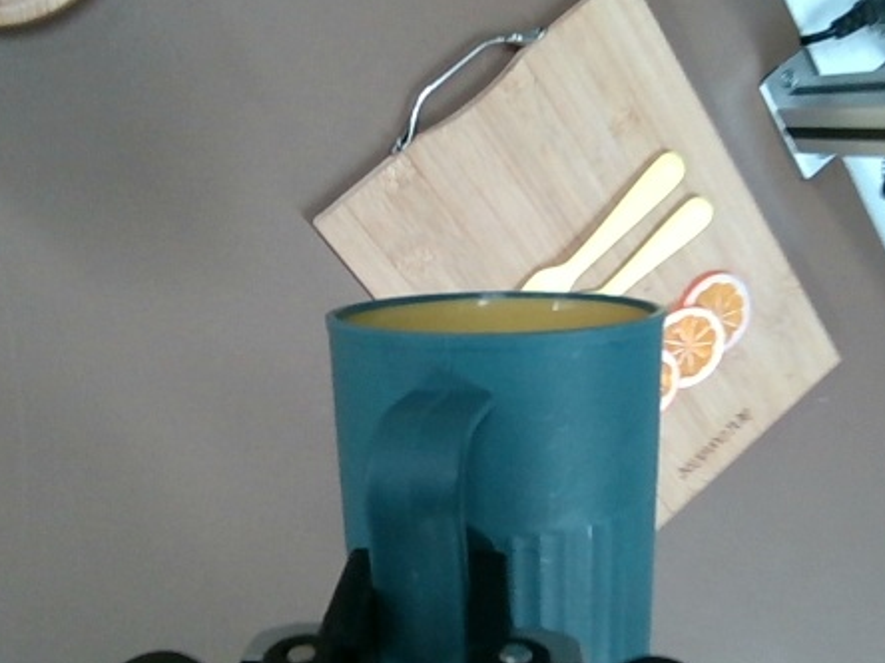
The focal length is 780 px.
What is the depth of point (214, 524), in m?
0.470
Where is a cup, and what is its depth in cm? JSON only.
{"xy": [497, 415], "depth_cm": 15.1}
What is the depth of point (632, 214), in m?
0.487
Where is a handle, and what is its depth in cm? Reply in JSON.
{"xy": [533, 36], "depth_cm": 45.1}
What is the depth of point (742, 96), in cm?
51.3
